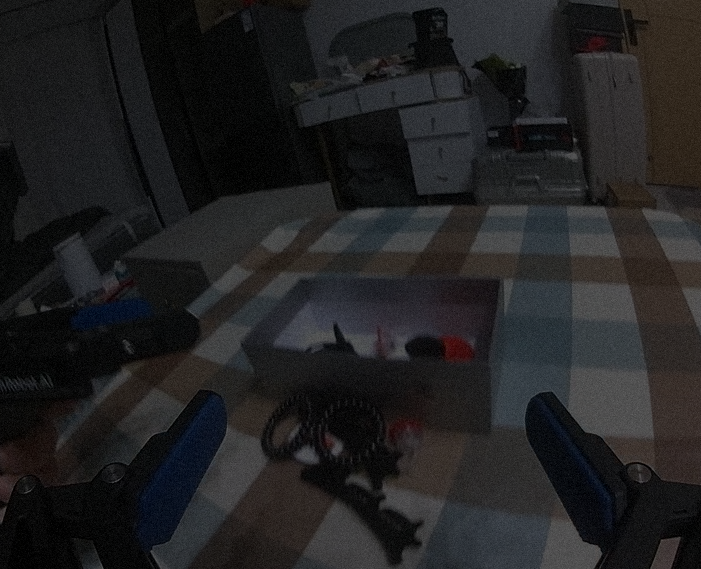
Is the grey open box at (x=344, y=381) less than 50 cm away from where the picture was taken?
yes
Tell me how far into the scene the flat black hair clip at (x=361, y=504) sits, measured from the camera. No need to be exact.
The flat black hair clip at (x=361, y=504) sits about 18 cm away.
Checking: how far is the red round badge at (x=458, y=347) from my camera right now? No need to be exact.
That's 28 cm.
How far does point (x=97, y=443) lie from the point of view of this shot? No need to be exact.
Around 28 cm.
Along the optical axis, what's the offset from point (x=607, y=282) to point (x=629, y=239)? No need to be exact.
Roughly 5 cm farther from the camera.
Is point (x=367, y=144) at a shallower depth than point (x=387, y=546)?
no
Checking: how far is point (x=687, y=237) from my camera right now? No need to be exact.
About 32 cm.
